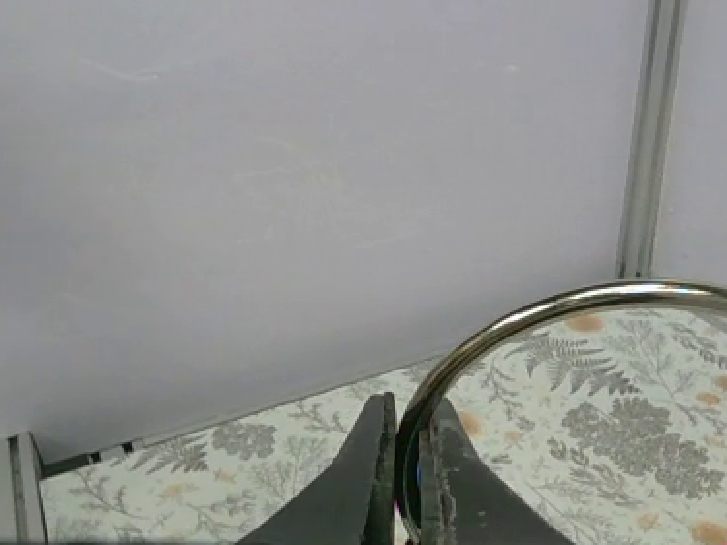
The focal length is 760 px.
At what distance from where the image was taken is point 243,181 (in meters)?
0.720

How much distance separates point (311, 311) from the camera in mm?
805

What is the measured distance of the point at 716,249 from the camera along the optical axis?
0.848m

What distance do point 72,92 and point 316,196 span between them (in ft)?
0.774

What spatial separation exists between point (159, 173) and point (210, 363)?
0.204 m

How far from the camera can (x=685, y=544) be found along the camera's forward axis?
1.818 feet

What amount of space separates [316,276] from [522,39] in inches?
12.64

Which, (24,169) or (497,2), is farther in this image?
(497,2)

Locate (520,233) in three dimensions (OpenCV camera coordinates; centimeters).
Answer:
(18.4, -4.5, 88.2)

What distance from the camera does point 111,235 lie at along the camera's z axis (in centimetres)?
69.0

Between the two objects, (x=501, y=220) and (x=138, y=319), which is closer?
(x=138, y=319)

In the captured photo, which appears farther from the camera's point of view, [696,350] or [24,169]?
[696,350]

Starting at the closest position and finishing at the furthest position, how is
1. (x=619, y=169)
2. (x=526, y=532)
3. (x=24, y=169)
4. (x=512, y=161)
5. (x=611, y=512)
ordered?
(x=526, y=532) → (x=611, y=512) → (x=24, y=169) → (x=512, y=161) → (x=619, y=169)

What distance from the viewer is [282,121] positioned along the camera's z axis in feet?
2.338

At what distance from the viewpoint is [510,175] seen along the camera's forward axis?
0.842 m

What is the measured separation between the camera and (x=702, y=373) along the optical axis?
754mm

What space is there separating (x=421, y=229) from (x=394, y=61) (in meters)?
0.181

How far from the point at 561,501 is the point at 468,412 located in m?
0.144

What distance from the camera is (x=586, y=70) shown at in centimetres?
82.8

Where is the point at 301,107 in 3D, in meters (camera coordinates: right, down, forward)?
(-0.056, -0.151, 0.716)

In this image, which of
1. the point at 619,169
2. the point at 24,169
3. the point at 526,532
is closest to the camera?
the point at 526,532

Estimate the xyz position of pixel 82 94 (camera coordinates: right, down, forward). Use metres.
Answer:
(-0.226, -0.143, 0.636)

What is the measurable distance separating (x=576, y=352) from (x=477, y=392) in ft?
0.436
